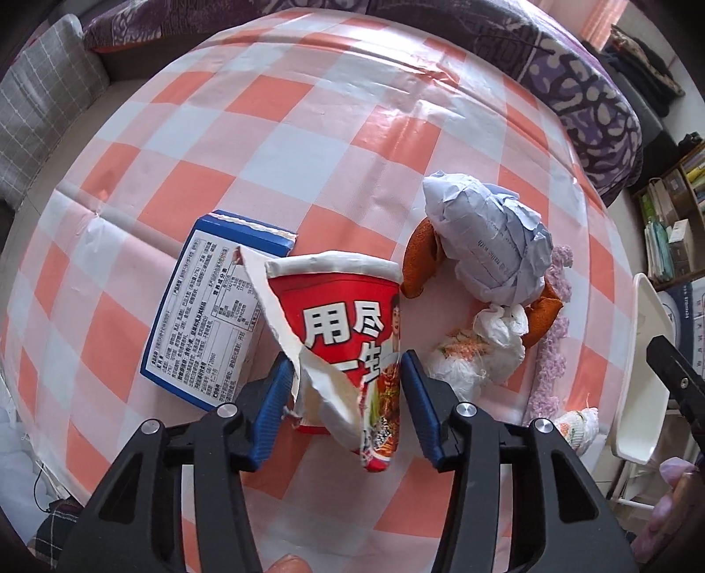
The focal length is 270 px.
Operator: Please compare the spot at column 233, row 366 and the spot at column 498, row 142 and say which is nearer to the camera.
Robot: the spot at column 233, row 366
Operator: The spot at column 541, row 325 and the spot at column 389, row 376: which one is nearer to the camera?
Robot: the spot at column 389, row 376
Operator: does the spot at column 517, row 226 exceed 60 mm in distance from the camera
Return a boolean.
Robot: true
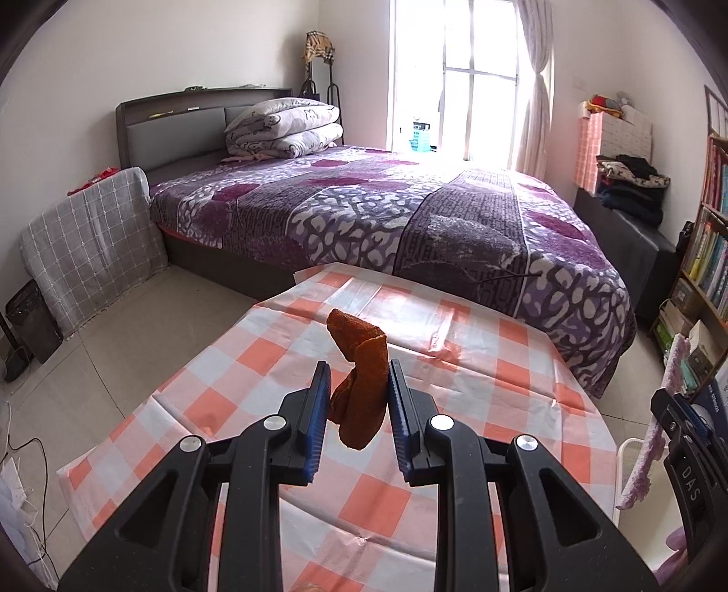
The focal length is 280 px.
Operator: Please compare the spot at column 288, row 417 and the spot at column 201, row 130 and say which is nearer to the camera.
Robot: the spot at column 288, row 417
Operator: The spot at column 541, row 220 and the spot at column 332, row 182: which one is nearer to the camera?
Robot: the spot at column 541, row 220
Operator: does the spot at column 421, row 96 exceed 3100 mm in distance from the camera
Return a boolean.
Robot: false
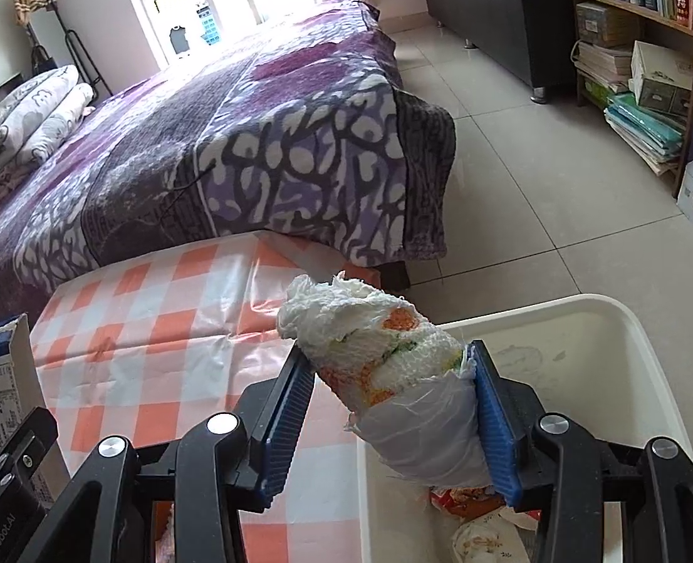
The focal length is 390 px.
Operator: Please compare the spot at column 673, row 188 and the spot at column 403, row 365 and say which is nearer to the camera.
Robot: the spot at column 403, row 365
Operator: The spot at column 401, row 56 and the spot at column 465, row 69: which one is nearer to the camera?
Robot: the spot at column 465, row 69
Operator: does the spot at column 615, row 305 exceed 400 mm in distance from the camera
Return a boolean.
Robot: false
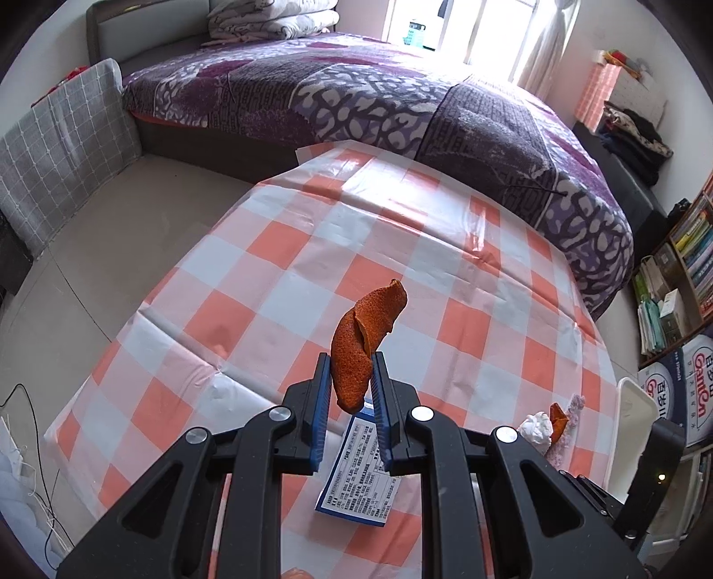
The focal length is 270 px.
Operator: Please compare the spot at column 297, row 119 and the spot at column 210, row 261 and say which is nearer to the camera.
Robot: the spot at column 210, row 261
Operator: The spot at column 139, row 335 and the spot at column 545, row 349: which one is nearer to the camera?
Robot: the spot at column 139, row 335
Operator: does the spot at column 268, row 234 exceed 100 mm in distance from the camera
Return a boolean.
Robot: true
